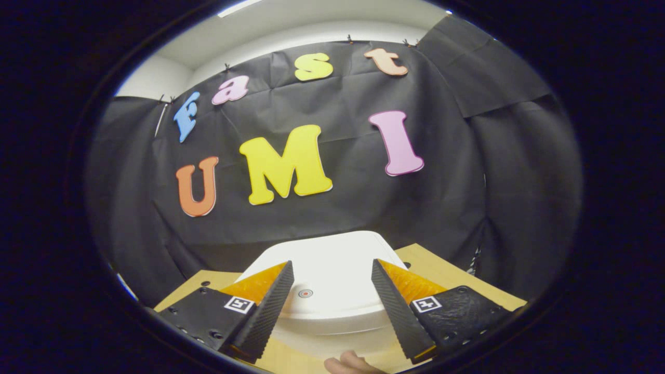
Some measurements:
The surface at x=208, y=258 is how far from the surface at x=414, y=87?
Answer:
About 142.2 cm.
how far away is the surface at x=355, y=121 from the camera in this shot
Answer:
About 61.4 cm.
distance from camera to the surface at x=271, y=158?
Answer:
About 61.6 cm.
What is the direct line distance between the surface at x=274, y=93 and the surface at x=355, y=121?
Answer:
About 41.3 cm.
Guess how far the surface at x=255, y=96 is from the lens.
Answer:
About 60.2 cm.
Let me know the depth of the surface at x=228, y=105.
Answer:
About 59.4 cm.
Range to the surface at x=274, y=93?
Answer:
About 60.4 cm.
